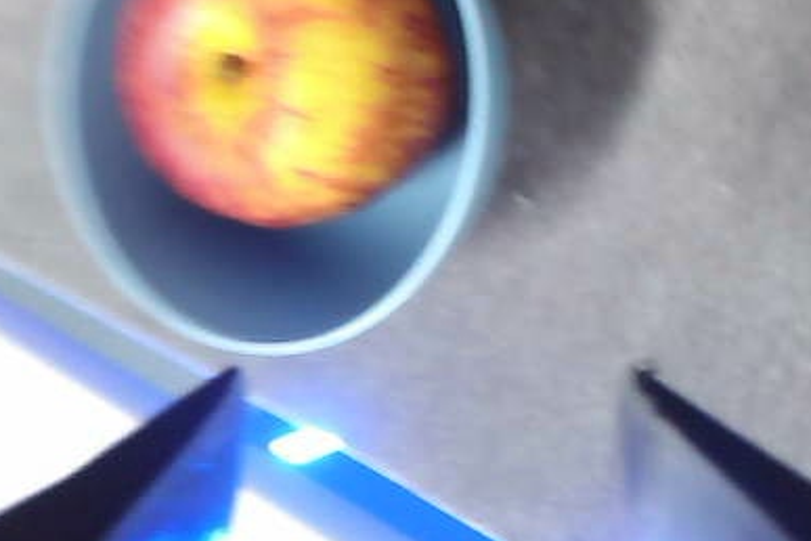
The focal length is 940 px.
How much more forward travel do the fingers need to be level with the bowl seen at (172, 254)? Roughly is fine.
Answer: 11 cm from the fingertips.
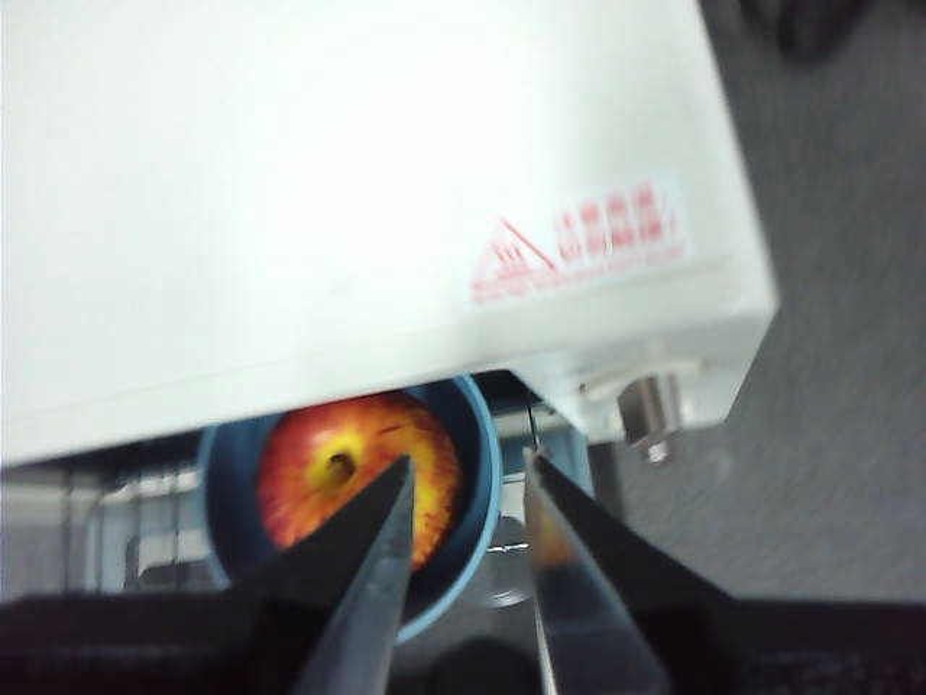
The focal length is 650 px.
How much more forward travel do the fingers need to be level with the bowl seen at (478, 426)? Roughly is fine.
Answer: 10 cm from the fingertips.
